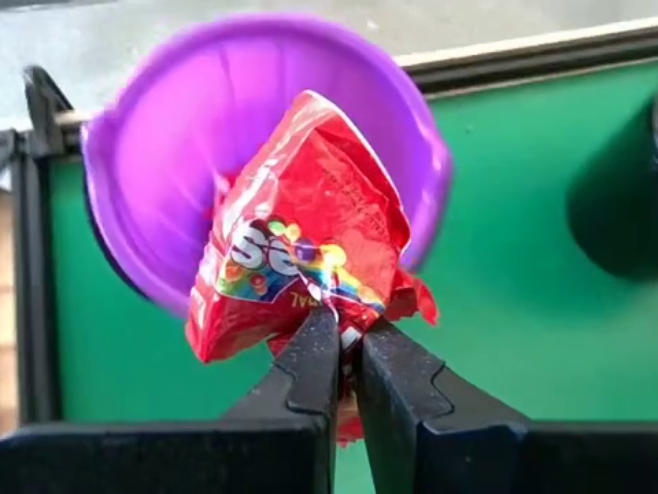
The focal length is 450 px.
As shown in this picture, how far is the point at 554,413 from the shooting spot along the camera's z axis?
0.319 metres

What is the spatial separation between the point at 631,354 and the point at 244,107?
1.076ft

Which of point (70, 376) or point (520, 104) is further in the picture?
point (520, 104)

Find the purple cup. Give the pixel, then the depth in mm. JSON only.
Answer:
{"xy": [166, 163], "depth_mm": 242}

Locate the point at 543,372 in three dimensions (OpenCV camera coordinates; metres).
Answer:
(0.155, 0.091, 0.327)

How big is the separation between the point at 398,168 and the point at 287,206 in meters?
0.145

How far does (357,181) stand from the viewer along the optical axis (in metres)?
0.110

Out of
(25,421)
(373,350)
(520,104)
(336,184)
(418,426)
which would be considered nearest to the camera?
(418,426)

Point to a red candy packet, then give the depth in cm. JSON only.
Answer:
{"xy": [302, 235], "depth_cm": 10.3}

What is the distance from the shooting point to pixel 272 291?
0.106m

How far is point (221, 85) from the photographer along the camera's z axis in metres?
0.260

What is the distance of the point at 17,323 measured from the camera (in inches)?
11.37

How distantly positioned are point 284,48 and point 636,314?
0.321 meters

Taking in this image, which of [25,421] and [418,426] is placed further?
[25,421]

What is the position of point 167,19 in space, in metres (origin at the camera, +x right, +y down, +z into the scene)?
(-0.519, -0.730, 1.401)

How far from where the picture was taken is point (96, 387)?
299 millimetres

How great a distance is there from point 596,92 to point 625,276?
17.2 centimetres

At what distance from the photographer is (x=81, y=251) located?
0.324 m

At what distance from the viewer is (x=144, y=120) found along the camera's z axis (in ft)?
0.751
